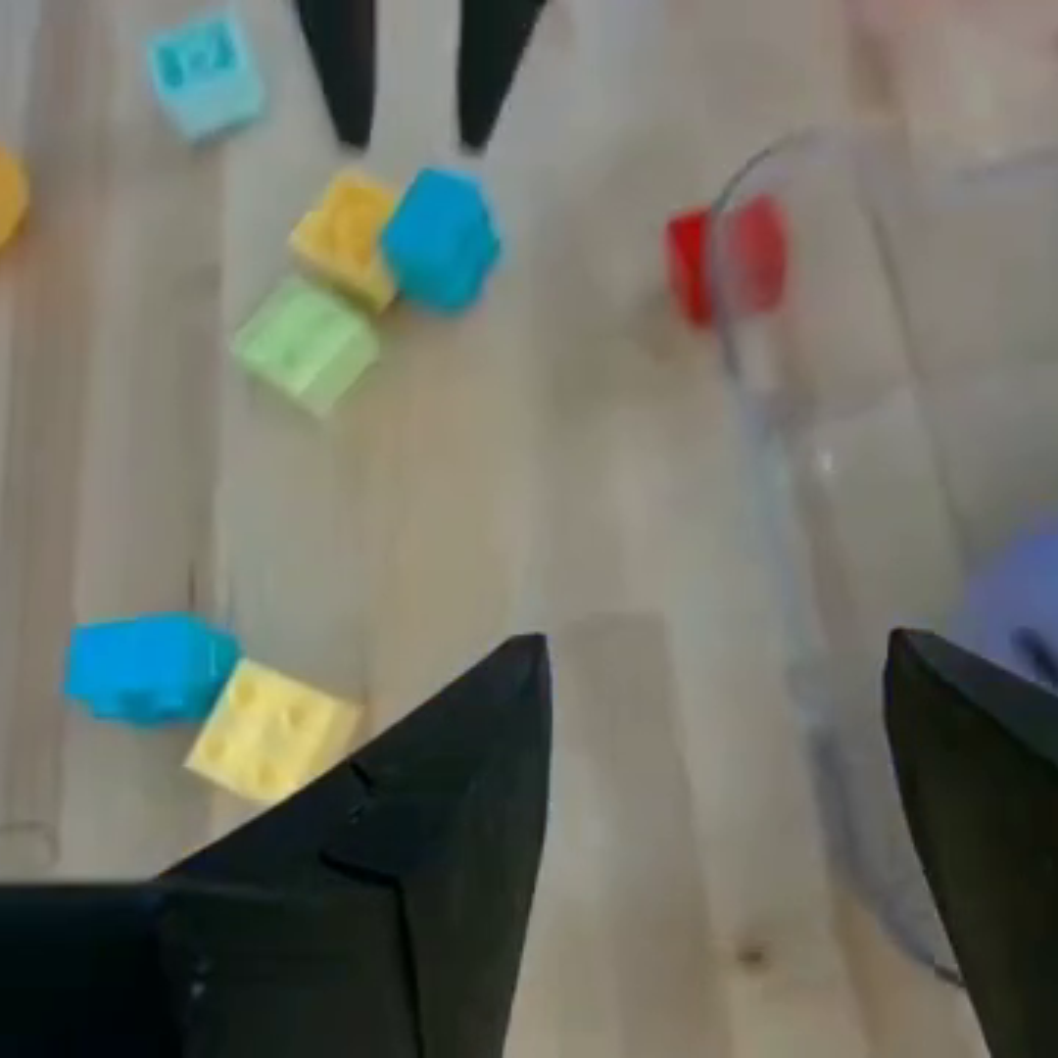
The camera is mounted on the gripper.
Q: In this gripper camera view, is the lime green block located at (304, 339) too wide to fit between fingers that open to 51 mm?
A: No
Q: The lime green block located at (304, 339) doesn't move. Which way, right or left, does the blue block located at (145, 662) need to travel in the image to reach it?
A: Right
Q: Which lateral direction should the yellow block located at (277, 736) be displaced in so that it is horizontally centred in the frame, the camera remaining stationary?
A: Right
